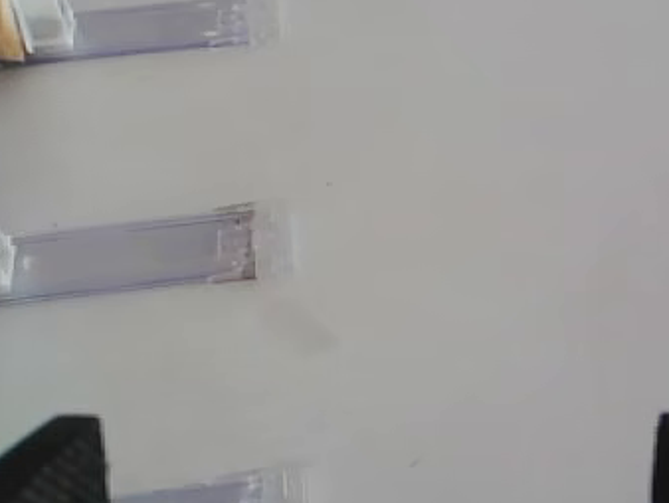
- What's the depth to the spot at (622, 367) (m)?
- Roughly 0.339 metres
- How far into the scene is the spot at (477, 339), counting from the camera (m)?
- Roughly 0.350 metres
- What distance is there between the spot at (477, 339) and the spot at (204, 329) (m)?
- Roughly 0.101 metres
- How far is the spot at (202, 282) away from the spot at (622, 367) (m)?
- Roughly 0.159 metres
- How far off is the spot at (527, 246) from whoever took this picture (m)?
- Roughly 0.376 metres
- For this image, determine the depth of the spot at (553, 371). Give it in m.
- Roughly 0.340 metres
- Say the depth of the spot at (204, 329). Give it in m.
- Roughly 0.359 metres
